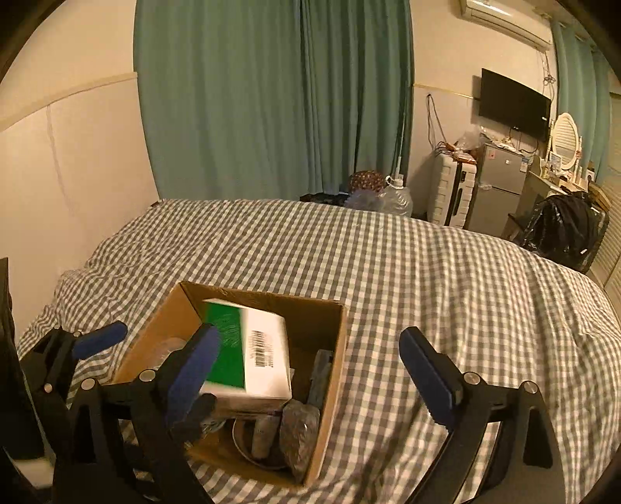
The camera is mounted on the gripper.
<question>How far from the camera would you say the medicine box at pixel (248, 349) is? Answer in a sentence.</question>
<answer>From the viewpoint of this photo, the medicine box at pixel (248, 349) is 18.7 centimetres away.</answer>
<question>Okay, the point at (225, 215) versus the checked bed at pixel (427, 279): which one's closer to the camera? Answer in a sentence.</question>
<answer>Of the point at (225, 215) and the checked bed at pixel (427, 279), the camera is closer to the checked bed at pixel (427, 279).</answer>
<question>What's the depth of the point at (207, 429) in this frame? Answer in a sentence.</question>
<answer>From the lens, the point at (207, 429) is about 21.1 centimetres away.</answer>
